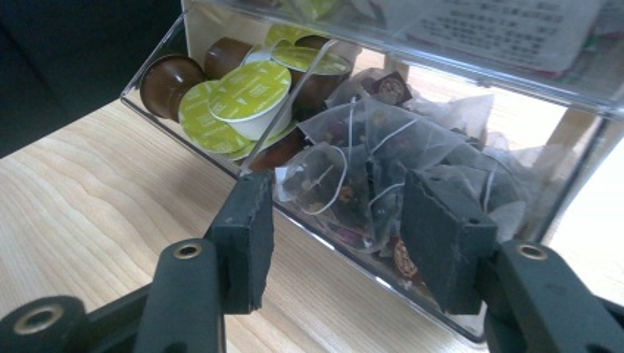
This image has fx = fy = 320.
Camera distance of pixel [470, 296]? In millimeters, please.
75 mm
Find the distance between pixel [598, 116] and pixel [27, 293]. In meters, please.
0.325 m
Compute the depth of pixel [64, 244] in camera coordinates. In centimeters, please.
23.9 cm
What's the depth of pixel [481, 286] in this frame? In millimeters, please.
72 mm
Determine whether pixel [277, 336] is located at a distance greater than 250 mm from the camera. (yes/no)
no
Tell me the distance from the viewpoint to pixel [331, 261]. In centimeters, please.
21.5 cm
